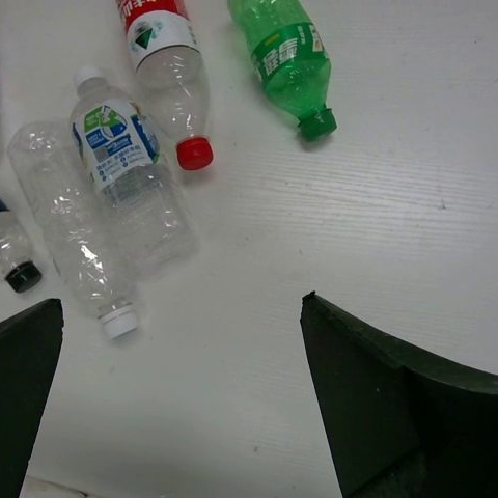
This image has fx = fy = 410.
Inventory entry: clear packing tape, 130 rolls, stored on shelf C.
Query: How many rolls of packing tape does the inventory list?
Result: The inventory lists 130 rolls of packing tape.
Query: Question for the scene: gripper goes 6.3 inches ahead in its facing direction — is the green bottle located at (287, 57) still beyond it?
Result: Yes.
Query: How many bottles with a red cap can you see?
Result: Just one.
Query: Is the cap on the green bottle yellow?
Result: No, its cap is green.
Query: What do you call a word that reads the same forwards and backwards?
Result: A word that reads the same in both directions is called a palindrome.
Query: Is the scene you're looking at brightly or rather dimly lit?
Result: Rather dimly lit.
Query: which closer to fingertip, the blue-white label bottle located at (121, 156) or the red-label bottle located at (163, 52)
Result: The blue-white label bottle.
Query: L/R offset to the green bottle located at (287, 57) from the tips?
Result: 3.2 inches right.
